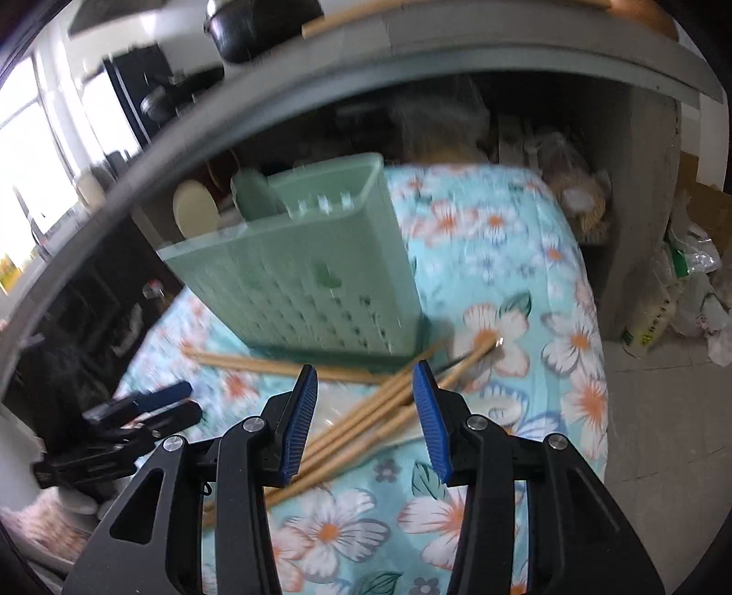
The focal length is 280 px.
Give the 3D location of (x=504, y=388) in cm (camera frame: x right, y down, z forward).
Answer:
(9.2, 5.6, 16.1)

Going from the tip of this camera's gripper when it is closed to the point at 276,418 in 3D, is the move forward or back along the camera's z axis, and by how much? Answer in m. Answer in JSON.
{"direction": "back", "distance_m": 0.046}

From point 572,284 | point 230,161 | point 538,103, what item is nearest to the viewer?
point 572,284

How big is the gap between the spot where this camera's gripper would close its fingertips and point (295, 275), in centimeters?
6.8

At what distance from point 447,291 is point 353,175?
0.126 m

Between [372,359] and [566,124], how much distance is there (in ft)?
2.580

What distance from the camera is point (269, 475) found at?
6.3 centimetres

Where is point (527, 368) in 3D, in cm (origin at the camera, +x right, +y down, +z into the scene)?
(11.1, 4.4, 16.3)

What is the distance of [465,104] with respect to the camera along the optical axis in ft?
1.275

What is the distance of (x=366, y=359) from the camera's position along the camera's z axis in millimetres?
214

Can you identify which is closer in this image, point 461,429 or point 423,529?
point 461,429

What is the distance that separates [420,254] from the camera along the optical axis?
27.0cm

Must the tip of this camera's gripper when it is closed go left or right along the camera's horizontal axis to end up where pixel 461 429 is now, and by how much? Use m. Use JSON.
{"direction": "right", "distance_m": 0.028}

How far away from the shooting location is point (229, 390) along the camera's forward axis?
0.786 ft

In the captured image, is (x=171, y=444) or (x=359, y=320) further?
(x=359, y=320)

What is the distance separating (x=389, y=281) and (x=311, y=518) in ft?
0.531

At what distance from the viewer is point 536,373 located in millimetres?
158

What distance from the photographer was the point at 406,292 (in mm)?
175

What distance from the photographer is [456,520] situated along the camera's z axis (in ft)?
0.397

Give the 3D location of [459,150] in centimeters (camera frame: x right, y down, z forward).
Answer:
(20.7, -32.5, 51.4)

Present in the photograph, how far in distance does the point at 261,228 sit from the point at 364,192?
53mm

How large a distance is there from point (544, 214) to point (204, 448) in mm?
348

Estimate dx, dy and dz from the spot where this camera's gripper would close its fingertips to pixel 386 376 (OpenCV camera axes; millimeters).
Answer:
(17, 18, 75)

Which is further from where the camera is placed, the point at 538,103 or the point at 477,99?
the point at 538,103

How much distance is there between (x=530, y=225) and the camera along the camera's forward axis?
25.1 cm

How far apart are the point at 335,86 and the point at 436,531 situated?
0.519 metres

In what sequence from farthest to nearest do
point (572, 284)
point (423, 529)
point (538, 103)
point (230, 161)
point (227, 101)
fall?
point (230, 161), point (538, 103), point (227, 101), point (572, 284), point (423, 529)
